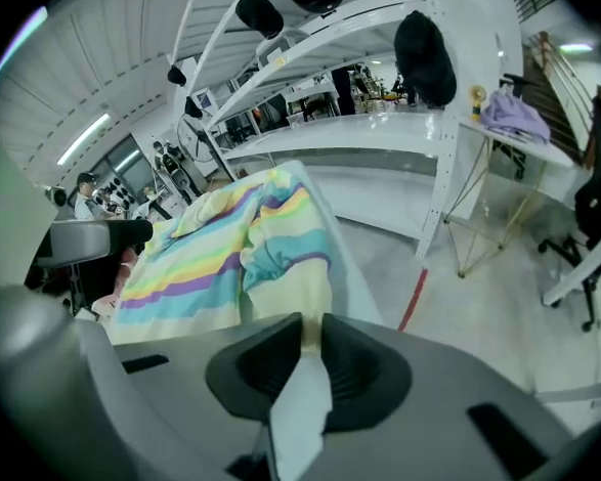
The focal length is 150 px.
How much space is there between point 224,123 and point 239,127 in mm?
451

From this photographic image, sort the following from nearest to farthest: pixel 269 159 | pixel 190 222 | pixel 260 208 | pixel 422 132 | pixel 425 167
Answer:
1. pixel 260 208
2. pixel 190 222
3. pixel 422 132
4. pixel 425 167
5. pixel 269 159

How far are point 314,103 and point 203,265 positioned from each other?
322.4 centimetres

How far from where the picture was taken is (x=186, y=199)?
3196 millimetres

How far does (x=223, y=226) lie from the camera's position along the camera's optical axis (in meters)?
0.270

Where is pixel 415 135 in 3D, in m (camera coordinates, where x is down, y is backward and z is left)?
(-0.383, -0.410, -0.406)

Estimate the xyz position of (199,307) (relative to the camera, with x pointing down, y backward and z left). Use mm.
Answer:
(79, -161, 122)

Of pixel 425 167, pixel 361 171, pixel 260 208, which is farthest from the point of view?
pixel 361 171

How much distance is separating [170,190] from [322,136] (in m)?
4.474

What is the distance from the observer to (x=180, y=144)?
3017 millimetres

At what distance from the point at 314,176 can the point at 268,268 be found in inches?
55.72

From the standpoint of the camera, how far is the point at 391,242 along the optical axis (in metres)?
0.844

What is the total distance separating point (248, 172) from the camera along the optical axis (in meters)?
2.811

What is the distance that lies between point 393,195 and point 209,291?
3.415ft

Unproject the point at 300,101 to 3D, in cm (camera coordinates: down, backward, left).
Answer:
(-242.8, -218.5, 3.9)

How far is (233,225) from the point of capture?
25.4 centimetres

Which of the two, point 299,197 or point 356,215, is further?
point 356,215

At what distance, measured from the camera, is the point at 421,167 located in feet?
2.919

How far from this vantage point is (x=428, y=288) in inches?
24.00

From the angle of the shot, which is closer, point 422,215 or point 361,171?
point 422,215

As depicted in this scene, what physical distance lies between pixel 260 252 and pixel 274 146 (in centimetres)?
98.0

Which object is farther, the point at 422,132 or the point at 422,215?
the point at 422,215

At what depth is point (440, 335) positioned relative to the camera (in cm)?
47.2
